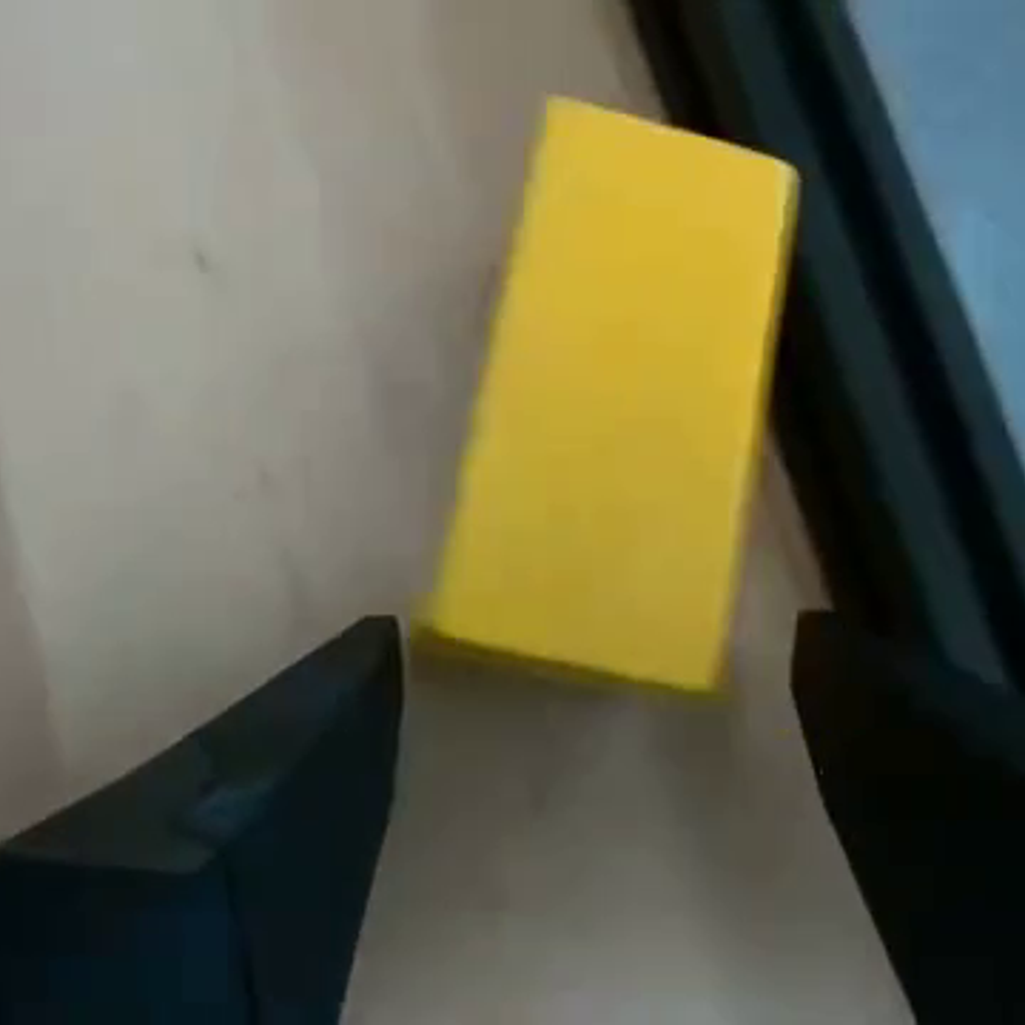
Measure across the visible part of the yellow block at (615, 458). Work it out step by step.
True span ≈ 5.7 cm
Edges: (565, 666), (693, 135)
Span in the image = sqrt((693 - 565)^2 + (666 - 135)^2) = 546 px
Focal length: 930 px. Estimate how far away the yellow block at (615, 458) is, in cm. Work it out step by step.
Distance = focal length * true span / span in the image = 930 * 5.7 / 546 = 9.7 cm
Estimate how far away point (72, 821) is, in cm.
6.2
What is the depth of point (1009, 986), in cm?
6.8
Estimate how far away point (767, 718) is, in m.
0.121
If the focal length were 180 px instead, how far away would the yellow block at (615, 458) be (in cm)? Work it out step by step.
Distance = focal length * true span / span in the image = 180 * 5.7 / 546 = 1.9 cm
